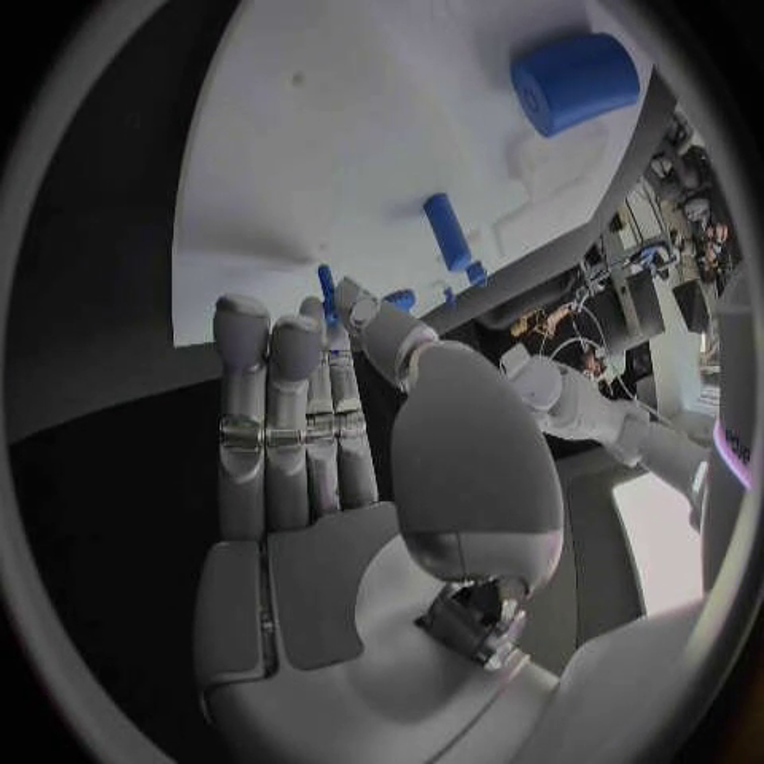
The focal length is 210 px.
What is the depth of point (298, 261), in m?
0.137
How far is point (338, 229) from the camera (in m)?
0.123
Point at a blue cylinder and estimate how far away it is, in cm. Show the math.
Pixel: (438, 210)
Edges: (434, 196), (462, 269)
Size in the image = sqrt((462 - 434)^2 + (269 - 196)^2) = 78 px
Real size ≈ 4.1 cm
Depth = focal length * real size / size in the image = 210 * 4.1 / 78 = 11.0 cm
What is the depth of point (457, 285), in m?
0.318
